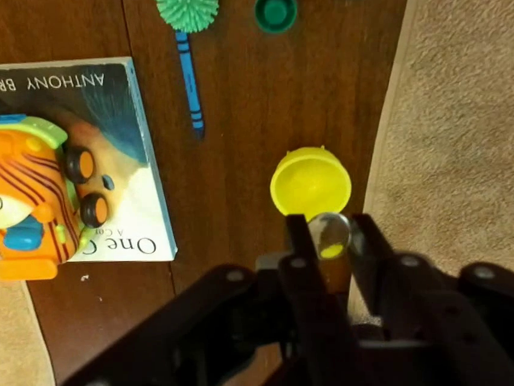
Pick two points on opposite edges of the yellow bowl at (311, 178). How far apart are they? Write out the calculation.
Real size ≈ 5.9 cm
Edges: (270, 194), (347, 172)
Size in pixels = √((347 - 270)² + (194 - 172)²) = 80 px
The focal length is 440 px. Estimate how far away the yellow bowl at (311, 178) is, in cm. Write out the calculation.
Depth = focal length × real size / size in pixels = 440 × 5.9 / 80 = 32.5 cm
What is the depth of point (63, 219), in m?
0.339
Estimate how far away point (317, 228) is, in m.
0.173
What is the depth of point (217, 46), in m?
0.313
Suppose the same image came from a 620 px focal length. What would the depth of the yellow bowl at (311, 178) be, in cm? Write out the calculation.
Depth = focal length × real size / size in pixels = 620 × 5.9 / 80 = 45.7 cm
